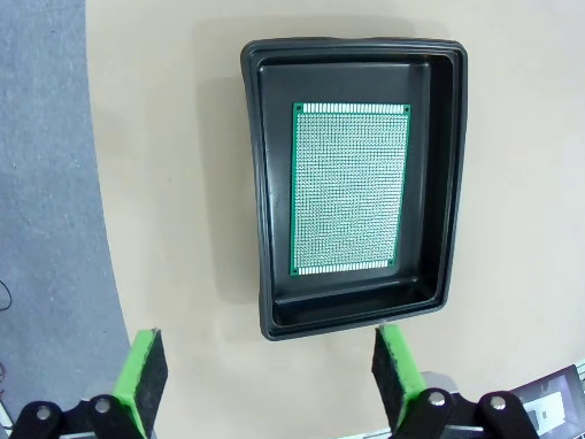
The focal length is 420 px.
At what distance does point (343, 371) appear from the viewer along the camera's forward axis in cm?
34.2

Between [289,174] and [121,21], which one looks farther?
[289,174]

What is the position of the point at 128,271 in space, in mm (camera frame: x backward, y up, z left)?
(-268, -36, 112)

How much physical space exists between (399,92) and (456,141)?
49mm

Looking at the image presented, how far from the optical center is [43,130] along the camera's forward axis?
0.97m

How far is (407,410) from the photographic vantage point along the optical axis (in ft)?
0.34

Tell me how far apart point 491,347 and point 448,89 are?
0.27m

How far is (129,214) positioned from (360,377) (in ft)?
0.79

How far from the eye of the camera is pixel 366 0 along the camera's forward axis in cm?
23.2

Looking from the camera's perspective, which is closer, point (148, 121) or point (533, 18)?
point (148, 121)

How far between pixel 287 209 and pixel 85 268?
3.591 feet

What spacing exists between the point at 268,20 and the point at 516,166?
0.22 metres

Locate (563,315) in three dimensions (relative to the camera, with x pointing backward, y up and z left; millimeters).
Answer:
(-393, -110, -309)

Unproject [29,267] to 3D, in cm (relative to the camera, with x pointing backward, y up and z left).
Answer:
(-111.5, -15.5, 82.4)

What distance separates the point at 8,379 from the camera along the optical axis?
1.26 meters

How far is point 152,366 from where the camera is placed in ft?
0.42

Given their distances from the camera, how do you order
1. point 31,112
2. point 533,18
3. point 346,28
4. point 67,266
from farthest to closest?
point 67,266, point 31,112, point 533,18, point 346,28

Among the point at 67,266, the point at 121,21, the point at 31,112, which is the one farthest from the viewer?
the point at 67,266

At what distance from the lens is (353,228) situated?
28.7cm

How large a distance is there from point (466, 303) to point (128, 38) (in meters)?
0.34

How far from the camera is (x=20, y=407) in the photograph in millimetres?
1321

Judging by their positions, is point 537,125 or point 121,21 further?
point 537,125

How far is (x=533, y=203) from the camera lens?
1.050 feet
